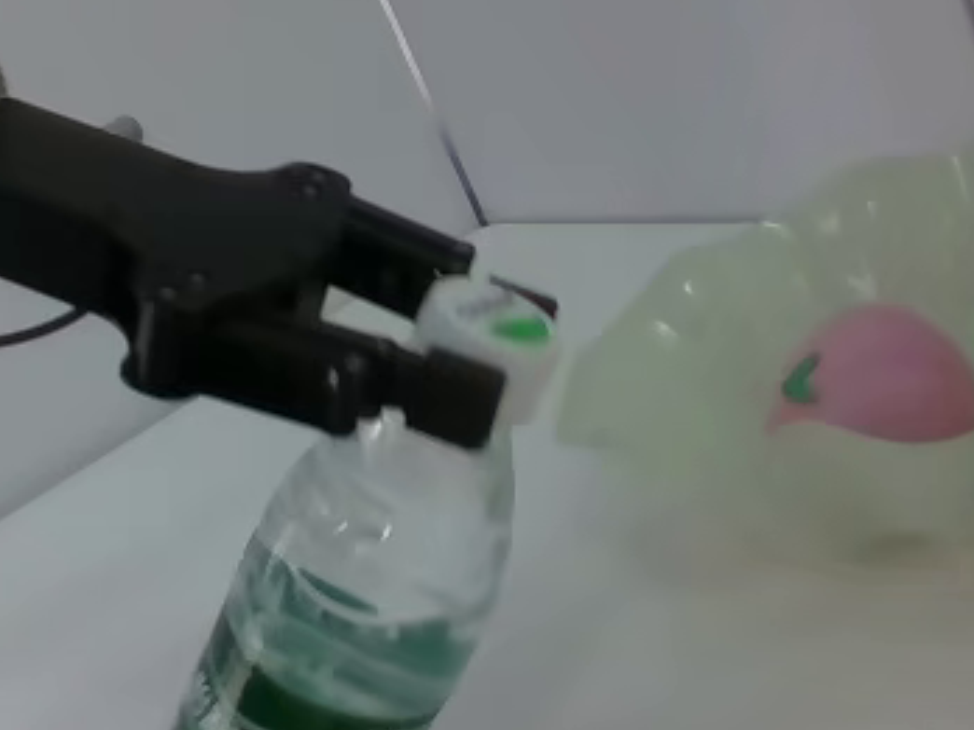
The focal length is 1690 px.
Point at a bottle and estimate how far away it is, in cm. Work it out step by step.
Position in the image: (368, 585)
Edge pixels: (248, 554), (466, 662)
Span in pixels = sqrt((466 - 248)^2 + (662 - 554)^2) = 243 px
Real span ≈ 5.4 cm
Depth = focal length * real span / span in pixels = 1690 * 5.4 / 243 = 37.6 cm
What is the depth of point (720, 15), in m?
0.729
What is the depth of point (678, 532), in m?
0.558
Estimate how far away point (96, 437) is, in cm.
93.0
